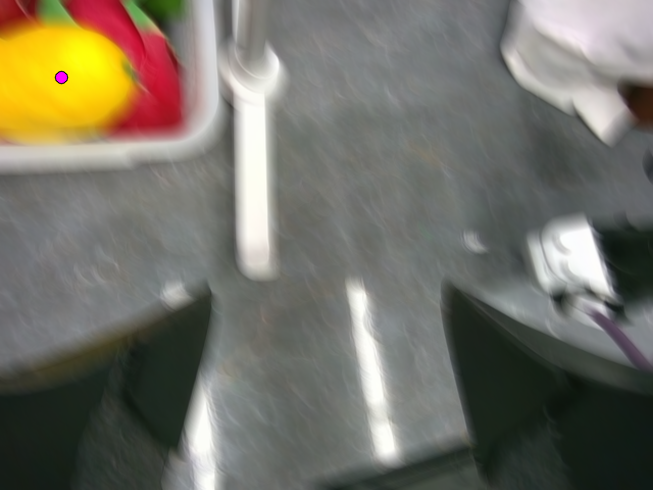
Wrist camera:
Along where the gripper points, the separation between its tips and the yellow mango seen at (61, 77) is 11.8 cm.
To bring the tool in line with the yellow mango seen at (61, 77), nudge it left.
